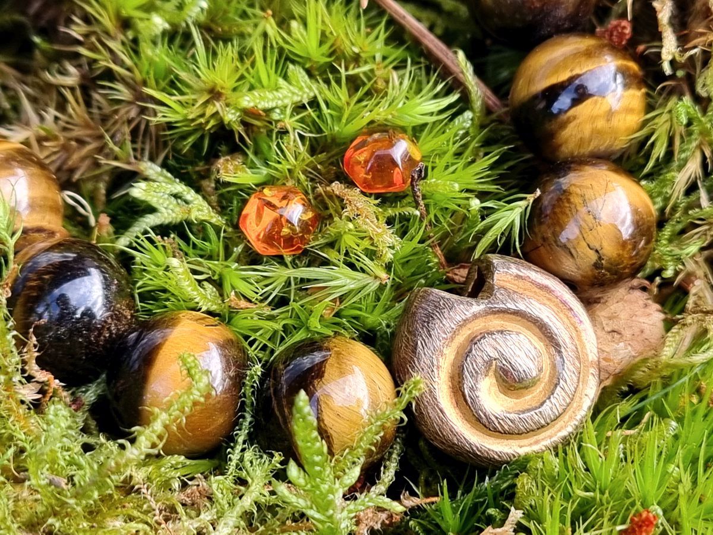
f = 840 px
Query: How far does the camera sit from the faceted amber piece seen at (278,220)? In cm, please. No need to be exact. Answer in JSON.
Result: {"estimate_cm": 5}
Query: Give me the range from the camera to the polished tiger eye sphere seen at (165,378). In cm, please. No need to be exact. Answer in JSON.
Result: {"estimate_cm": 5}
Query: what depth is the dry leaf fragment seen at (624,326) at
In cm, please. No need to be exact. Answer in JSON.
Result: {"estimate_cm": 5}
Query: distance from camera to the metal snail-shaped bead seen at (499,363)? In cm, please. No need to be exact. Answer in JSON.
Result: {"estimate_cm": 5}
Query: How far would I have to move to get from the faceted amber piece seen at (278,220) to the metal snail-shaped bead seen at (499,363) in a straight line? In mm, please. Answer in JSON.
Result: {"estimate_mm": 16}
